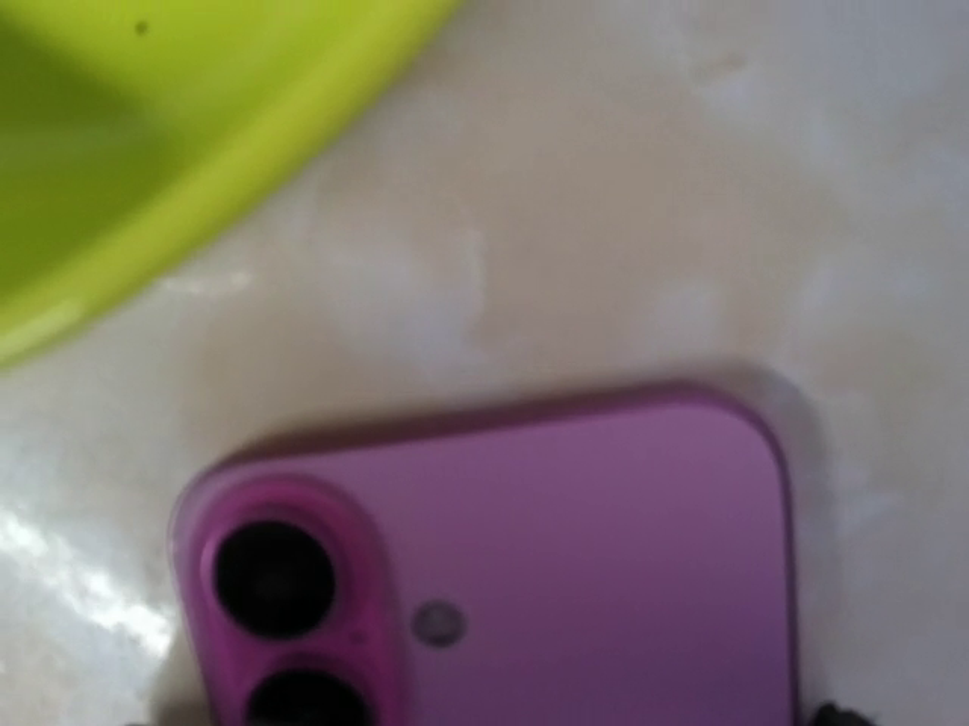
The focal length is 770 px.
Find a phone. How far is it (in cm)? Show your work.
Location: (573, 563)
Edge pixels: (173, 557), (791, 557)
Span in pixels = 791 - 173 = 618 px
Real span ≈ 7.1 cm
Depth = focal length * real span / span in pixels = 770 * 7.1 / 618 = 8.8 cm
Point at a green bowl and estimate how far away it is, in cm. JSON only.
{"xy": [153, 114], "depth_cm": 7.6}
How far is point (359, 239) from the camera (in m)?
0.086
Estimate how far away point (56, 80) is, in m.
0.075
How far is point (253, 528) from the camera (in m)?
0.078
